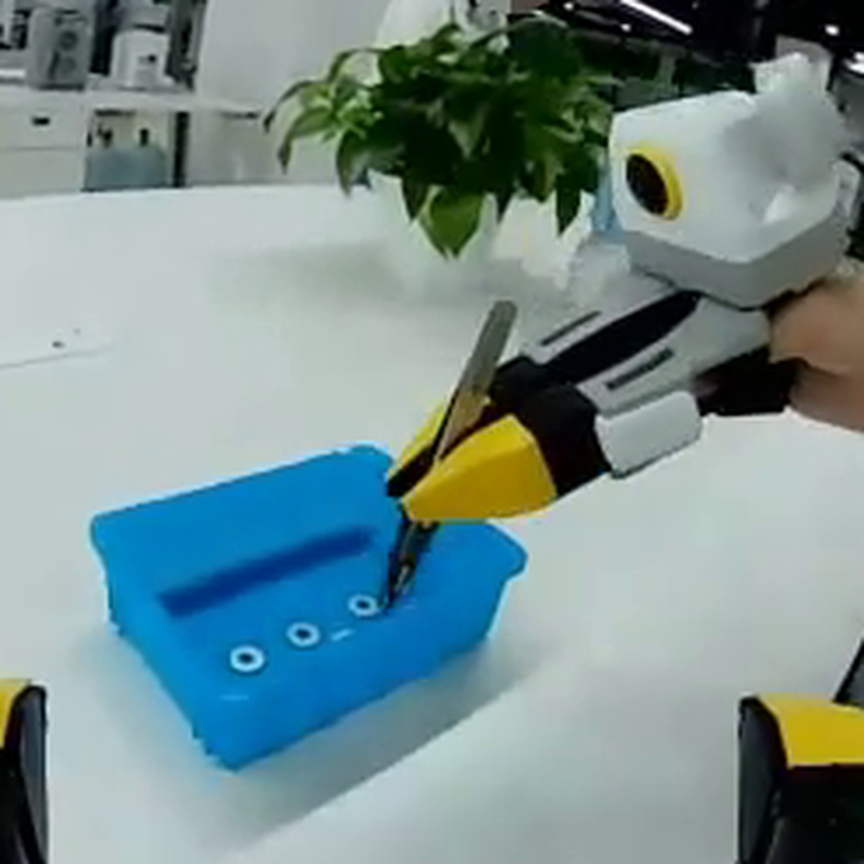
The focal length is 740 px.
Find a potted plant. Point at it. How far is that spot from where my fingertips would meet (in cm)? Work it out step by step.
Where the fingertips would meet: at (421, 685), depth ≈ 11.6 cm
Potted plant: at (466, 124), depth ≈ 70.6 cm
Forward = object depth - fingertip depth = 70.6 - 11.6 = 59.0 cm
Right of the fingertips ≈ 6.1 cm
Down from the fingertips ≈ -27.0 cm
Distance = √(forward² + right² + down²) = √(59.0² + 6.1² + (-27.0)²) = 65.2 cm
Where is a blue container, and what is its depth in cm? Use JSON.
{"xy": [246, 585], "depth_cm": 34.7}
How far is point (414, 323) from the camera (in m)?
0.750
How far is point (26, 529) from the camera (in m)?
0.353
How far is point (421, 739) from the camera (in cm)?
27.8
